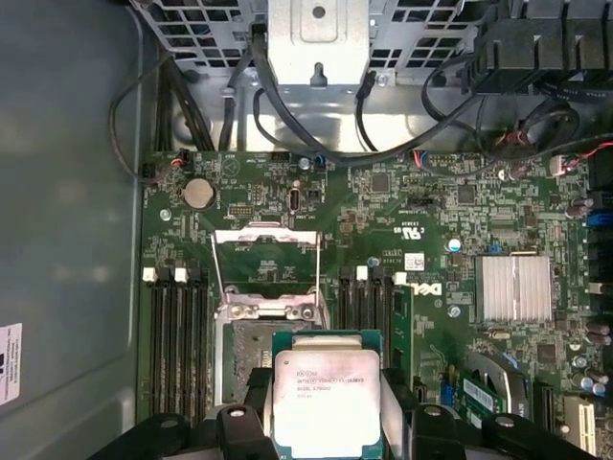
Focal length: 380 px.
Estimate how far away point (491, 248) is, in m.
0.252
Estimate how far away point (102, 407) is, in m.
0.216
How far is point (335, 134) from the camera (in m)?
0.275
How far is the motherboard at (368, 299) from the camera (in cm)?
25.4
